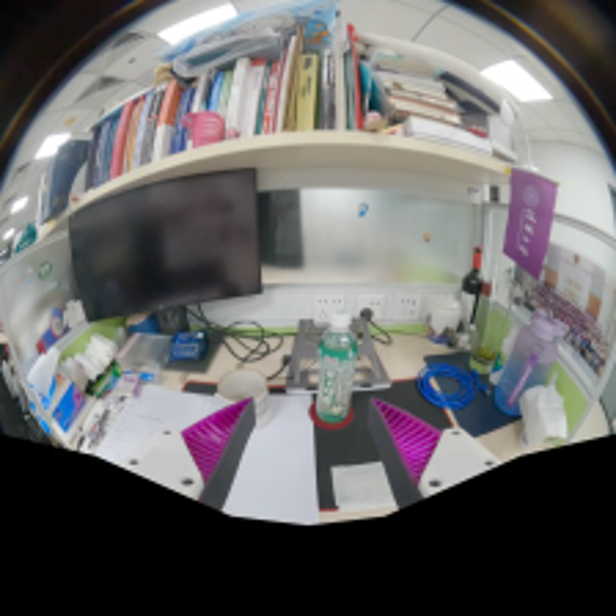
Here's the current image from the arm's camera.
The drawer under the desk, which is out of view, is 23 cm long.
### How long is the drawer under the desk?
The drawer under the desk is 23 cm long.

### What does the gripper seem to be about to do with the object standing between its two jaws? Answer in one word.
Grasping

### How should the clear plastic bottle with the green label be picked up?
Grip it gently around the middle and keep it upright so that it isn't crushed or tipped over.

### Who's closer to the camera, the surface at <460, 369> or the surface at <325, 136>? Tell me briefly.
It looks like the surface at <325, 136> is nearer.

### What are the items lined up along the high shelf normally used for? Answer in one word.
Reading

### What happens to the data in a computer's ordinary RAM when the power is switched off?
It is lost

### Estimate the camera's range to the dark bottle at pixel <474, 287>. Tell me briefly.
Close to 55.6 centimeters.

